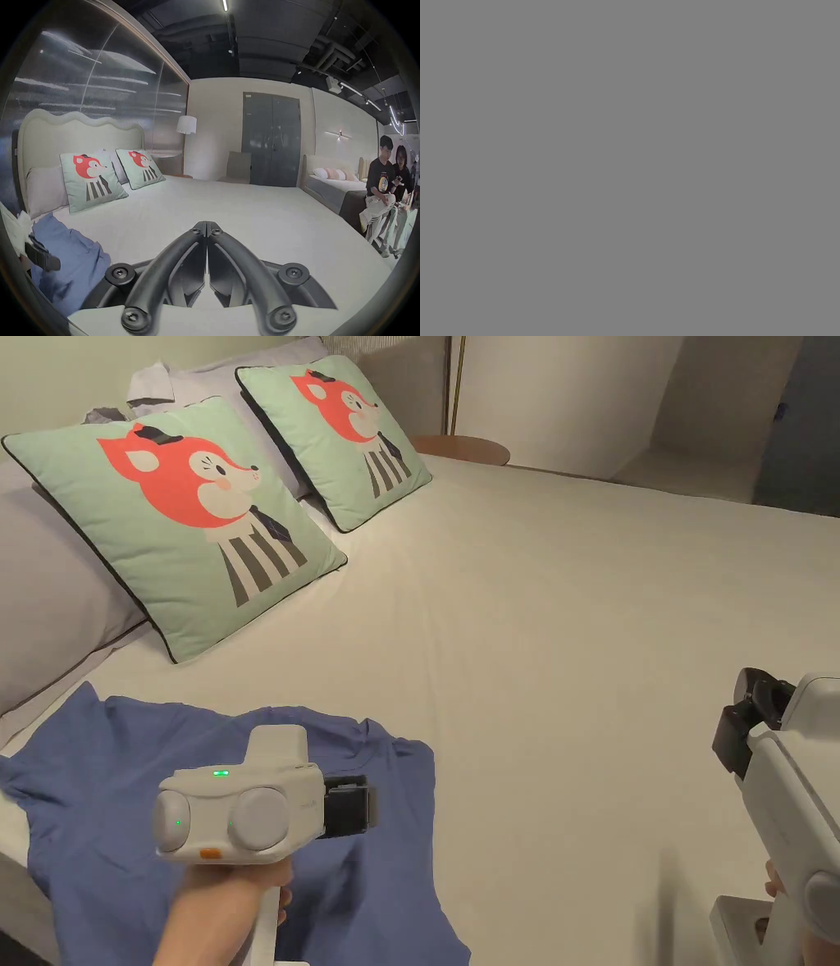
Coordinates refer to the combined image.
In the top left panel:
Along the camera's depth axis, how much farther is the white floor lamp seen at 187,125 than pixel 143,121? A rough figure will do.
Approximately 0.6 meters
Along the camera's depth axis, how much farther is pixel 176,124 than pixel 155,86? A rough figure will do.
Approximately 0.9 meters
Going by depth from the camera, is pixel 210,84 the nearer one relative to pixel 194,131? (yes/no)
No
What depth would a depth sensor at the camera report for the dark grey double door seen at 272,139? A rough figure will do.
Approximately 2.5 meters
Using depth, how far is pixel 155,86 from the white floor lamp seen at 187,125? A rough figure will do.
Approximately 0.9 meters
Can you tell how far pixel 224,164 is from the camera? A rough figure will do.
Approximately 2.8 meters
